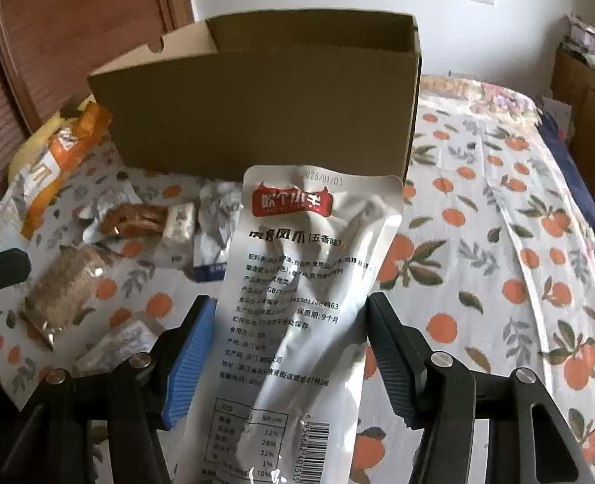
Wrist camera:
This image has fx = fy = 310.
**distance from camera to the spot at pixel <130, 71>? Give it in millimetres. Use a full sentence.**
The spot at pixel <130, 71> lies at roughly 200 millimetres from the camera.

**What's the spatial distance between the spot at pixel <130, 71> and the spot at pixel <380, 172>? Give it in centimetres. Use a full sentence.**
The direct distance between the spot at pixel <130, 71> and the spot at pixel <380, 172> works out to 22.3 centimetres.

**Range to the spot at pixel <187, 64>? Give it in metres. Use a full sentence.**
Measured from the camera, the spot at pixel <187, 64> is 0.184 metres away.

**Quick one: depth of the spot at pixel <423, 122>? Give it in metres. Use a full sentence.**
From where the picture was taken, the spot at pixel <423, 122> is about 0.327 metres away.

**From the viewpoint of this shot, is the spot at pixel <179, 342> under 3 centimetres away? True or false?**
false

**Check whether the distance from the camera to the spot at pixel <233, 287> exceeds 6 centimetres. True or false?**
true

